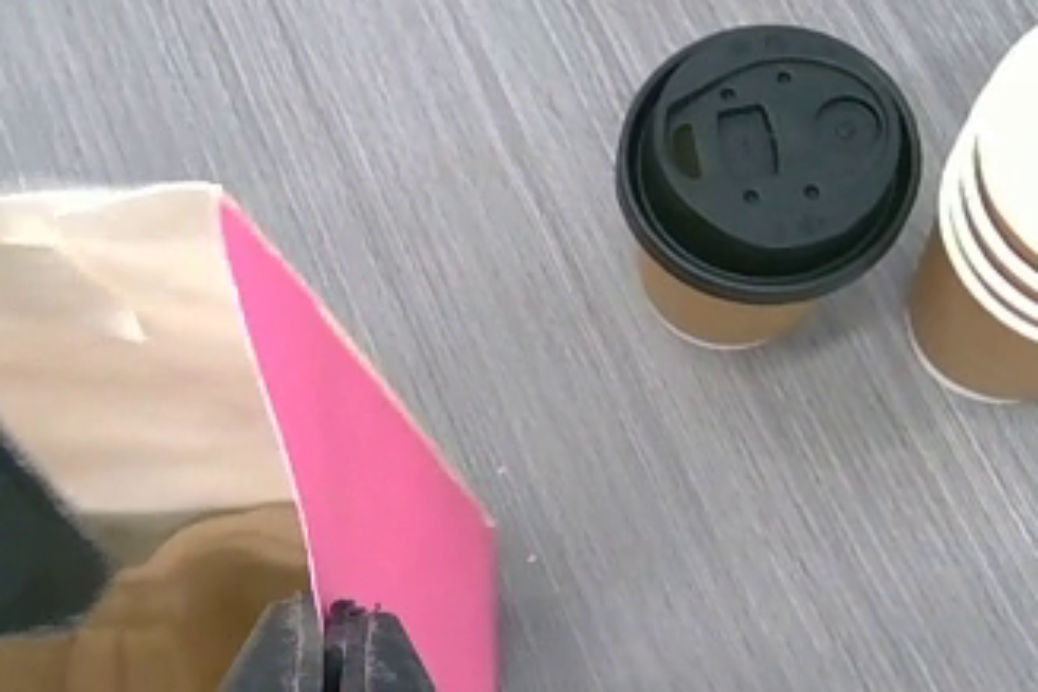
With the gripper opened to 0.2 metres, will the round black lid near [772, 163] fit between the fingers?
[a] No
[b] Yes
b
